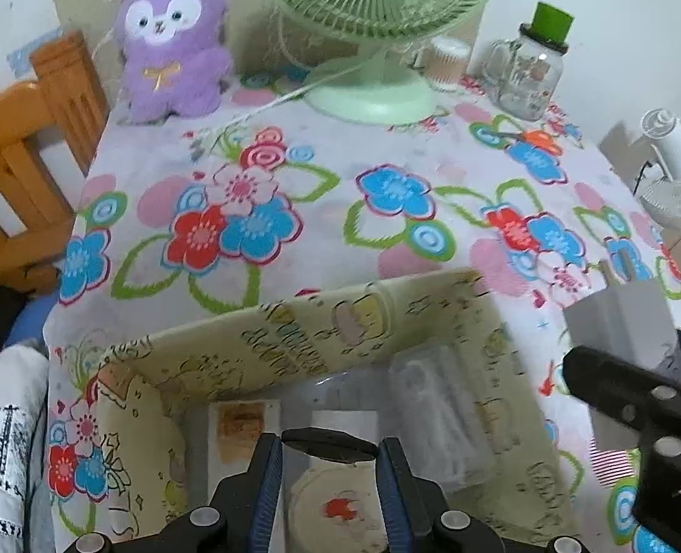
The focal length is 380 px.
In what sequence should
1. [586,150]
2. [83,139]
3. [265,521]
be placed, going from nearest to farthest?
1. [265,521]
2. [83,139]
3. [586,150]

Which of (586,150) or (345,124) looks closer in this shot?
(345,124)

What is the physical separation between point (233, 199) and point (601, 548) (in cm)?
44.1

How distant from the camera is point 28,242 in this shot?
54.8 centimetres

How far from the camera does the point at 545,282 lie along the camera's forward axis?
0.32 metres

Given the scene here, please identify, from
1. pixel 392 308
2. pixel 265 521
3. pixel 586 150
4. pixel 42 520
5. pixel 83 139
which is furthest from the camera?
pixel 586 150

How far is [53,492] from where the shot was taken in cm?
18.5

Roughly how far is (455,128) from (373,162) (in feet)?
0.48

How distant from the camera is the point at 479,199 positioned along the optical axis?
37.4 cm

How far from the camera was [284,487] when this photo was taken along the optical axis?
0.619 ft

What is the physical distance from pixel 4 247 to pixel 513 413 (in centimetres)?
83.3

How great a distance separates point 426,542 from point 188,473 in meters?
0.18

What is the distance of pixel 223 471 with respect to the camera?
0.19 metres

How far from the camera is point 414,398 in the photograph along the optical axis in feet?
0.69

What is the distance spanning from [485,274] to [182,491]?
287 millimetres

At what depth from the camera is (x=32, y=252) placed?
1.865 feet

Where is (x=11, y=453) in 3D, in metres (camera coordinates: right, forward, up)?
(-0.395, 0.292, -0.188)

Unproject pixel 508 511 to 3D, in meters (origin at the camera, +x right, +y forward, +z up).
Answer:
(0.094, 0.163, -0.121)

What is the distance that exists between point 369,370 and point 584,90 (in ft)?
2.55

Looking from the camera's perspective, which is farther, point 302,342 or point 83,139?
point 83,139

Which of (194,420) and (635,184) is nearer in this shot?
(194,420)

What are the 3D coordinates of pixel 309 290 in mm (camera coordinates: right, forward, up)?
(-24, 294, -11)

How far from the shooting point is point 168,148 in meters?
0.39
